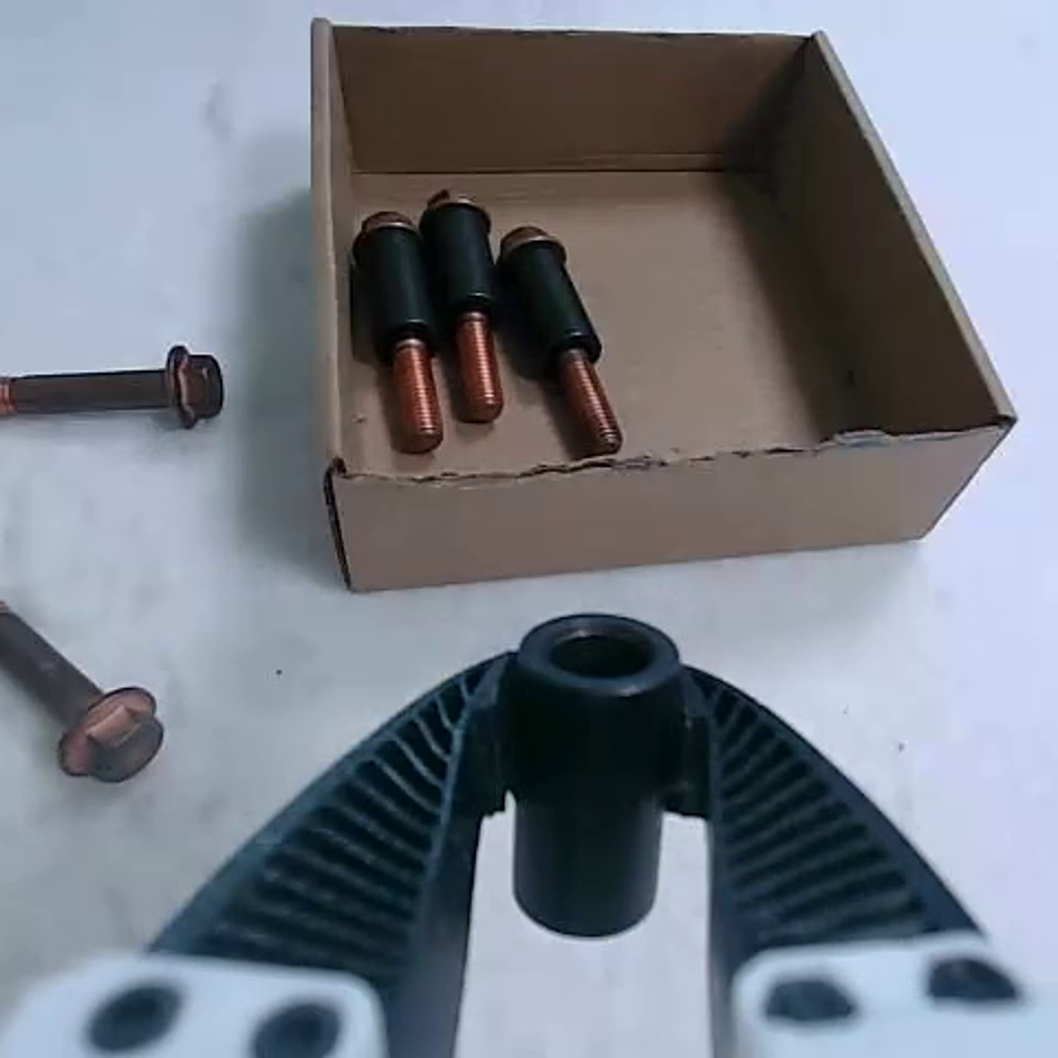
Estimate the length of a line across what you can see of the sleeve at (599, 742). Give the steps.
Real span ≈ 4.2 cm
Endpoints: (599, 616), (599, 935)
Span in the image = 935 − 616 = 319 px
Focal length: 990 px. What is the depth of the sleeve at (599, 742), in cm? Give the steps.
Distance from the camera = focal length × real span / span in the image = 990 × 4.2 / 319 = 13.0 cm
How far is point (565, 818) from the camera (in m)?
0.125
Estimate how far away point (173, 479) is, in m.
0.243
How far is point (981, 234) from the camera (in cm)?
34.0
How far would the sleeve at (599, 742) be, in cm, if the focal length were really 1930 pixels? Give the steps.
Distance from the camera = focal length × real span / span in the image = 1930 × 4.2 / 319 = 25.4 cm
